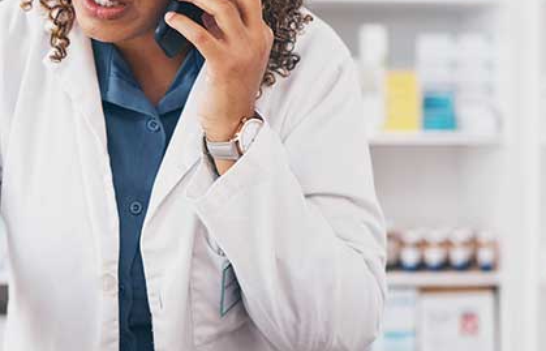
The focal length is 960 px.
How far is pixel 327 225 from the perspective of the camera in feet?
4.11

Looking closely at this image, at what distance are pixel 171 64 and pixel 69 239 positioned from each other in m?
0.31

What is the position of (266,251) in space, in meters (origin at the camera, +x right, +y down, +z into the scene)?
(-0.01, 0.09, 1.19)

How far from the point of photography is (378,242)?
4.41ft

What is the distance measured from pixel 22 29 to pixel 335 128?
512mm

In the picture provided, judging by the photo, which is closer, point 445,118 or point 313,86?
point 313,86

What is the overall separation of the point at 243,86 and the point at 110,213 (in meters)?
0.29

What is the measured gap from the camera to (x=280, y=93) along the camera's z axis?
4.72 feet

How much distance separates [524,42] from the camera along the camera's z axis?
319 centimetres

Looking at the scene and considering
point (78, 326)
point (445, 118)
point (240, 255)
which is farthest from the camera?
point (445, 118)

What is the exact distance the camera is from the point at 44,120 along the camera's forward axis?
142 cm

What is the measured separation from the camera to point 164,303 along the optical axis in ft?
4.42

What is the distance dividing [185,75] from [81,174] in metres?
0.22

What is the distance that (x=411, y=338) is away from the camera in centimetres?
322

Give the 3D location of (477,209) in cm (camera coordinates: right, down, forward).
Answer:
(72, 12, 347)

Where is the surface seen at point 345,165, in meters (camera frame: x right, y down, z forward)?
(0.10, -0.01, 1.35)

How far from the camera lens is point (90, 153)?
1400 mm

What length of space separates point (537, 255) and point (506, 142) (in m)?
0.37

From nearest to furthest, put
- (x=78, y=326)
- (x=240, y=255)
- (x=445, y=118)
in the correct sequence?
(x=240, y=255) → (x=78, y=326) → (x=445, y=118)

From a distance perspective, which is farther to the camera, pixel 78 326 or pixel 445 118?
pixel 445 118

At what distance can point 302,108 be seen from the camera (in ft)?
4.62

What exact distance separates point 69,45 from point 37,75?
2.6 inches

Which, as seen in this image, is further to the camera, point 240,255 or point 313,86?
point 313,86
